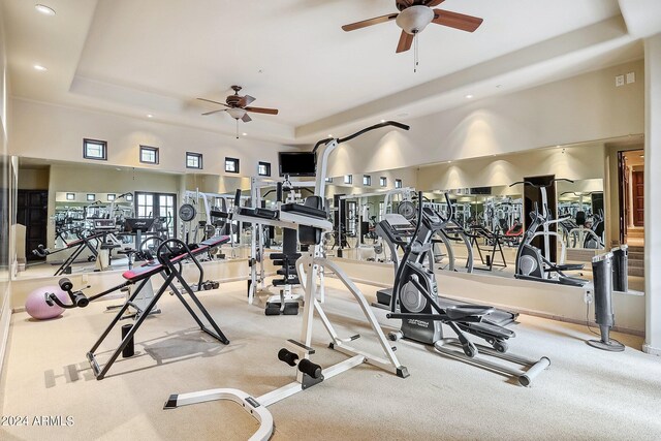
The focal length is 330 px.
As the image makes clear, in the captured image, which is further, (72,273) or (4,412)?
(72,273)

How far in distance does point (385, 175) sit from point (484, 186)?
183 cm

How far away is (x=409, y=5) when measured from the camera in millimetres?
2855

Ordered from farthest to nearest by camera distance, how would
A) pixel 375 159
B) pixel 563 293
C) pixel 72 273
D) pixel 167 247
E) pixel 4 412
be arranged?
pixel 375 159 → pixel 72 273 → pixel 563 293 → pixel 167 247 → pixel 4 412

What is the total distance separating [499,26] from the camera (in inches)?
140

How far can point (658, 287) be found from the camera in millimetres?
3139

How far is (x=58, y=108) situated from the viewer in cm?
505

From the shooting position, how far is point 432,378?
2.61 metres

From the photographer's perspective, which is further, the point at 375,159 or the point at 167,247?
the point at 375,159

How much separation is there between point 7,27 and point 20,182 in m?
2.67

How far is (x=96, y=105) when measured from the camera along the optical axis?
512 cm

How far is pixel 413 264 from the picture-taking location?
330 centimetres

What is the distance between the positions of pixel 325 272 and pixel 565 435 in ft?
17.2

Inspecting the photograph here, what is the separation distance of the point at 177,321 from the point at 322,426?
2.75 m

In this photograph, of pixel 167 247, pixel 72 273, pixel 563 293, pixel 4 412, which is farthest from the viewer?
pixel 72 273

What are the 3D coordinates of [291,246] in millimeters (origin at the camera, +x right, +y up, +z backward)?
(-606, -404, -5211)

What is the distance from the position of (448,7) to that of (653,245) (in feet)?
9.91

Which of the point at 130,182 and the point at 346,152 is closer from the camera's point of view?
the point at 130,182

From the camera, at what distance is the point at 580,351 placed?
315cm

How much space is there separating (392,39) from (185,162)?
4.41m

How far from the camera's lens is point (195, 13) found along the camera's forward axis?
10.8 ft

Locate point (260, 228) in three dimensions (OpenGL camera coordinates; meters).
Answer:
(-1.08, -0.13, -5.14)

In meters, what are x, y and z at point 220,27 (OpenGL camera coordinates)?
(-1.17, 2.05, -3.54)
